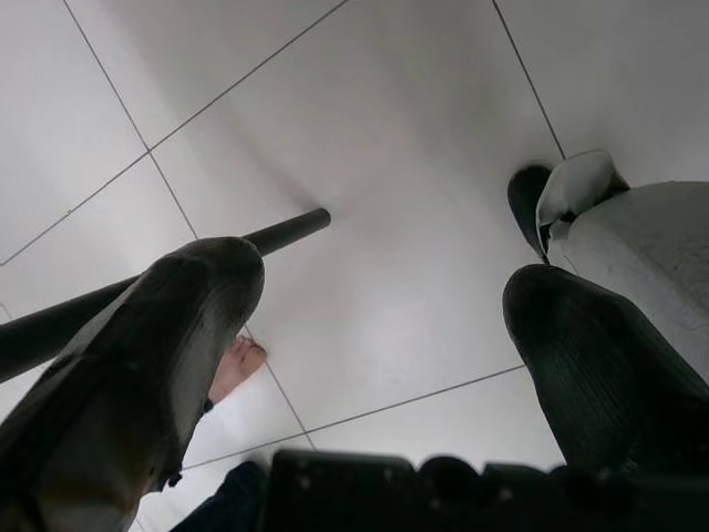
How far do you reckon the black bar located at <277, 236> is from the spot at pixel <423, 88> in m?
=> 0.266
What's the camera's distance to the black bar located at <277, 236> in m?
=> 0.512
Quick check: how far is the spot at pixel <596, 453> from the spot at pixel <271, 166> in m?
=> 0.638
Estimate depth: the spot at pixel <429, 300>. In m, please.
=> 0.645
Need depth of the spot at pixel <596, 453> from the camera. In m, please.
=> 0.070
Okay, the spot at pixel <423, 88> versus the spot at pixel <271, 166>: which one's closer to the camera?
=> spot at pixel <423, 88>
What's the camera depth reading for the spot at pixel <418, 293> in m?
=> 0.647
